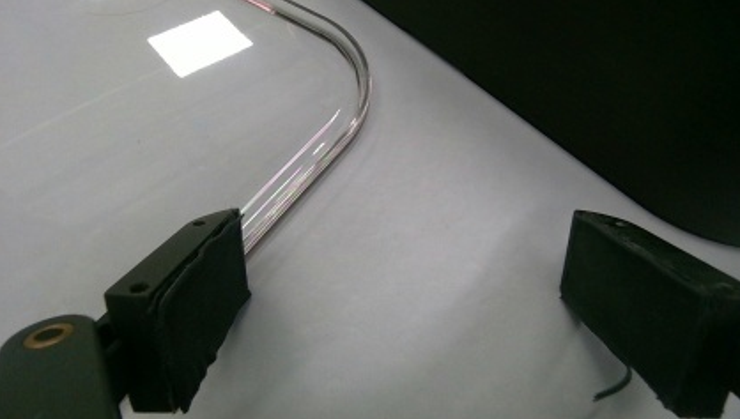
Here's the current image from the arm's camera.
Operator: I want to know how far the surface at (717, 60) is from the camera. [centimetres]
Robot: 7 cm.
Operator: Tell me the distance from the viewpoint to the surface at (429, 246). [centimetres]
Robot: 10 cm.
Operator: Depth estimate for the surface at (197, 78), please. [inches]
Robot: 5 in.
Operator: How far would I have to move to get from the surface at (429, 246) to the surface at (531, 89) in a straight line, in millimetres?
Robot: 56 mm.
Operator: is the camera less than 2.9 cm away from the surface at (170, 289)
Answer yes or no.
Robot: No.
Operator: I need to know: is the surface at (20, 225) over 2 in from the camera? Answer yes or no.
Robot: Yes.
